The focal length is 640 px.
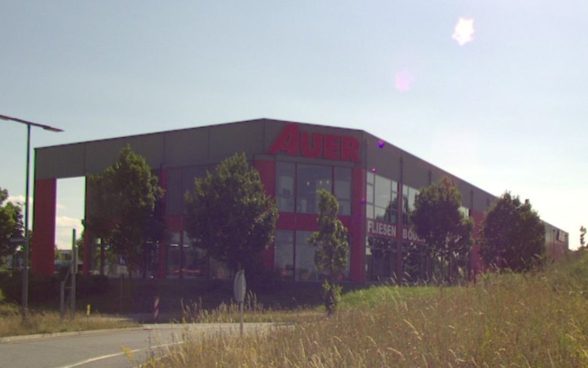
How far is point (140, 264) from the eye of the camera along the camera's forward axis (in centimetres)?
4069

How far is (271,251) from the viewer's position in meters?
42.5

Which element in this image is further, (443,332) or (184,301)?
(184,301)

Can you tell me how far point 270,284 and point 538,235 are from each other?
3029 centimetres

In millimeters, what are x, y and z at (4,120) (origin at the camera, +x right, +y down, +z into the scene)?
(-9555, -2001, 22229)

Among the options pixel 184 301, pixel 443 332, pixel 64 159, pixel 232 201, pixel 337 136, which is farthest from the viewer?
pixel 64 159

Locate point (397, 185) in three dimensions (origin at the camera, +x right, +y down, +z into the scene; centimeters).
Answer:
(836, 10, 5124)

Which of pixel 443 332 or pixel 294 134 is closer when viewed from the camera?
pixel 443 332

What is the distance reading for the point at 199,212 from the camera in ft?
122

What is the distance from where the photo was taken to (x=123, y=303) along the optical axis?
128 feet

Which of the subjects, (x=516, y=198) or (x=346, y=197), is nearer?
(x=346, y=197)

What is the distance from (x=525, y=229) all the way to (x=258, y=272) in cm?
2994

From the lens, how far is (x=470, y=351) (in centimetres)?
732

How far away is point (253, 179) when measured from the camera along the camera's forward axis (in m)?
37.2

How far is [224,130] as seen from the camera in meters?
45.1

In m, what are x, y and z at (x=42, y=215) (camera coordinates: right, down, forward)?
(-20.70, 2.61, 54.25)

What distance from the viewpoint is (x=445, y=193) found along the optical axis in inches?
1629

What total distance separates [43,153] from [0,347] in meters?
40.9

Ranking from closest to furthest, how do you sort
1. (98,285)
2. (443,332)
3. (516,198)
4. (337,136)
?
(443,332) < (98,285) < (337,136) < (516,198)

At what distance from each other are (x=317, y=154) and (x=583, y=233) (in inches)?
806

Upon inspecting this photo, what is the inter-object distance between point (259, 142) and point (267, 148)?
2.12 ft

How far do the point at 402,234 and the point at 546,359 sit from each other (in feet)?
149

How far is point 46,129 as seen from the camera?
23.7 m
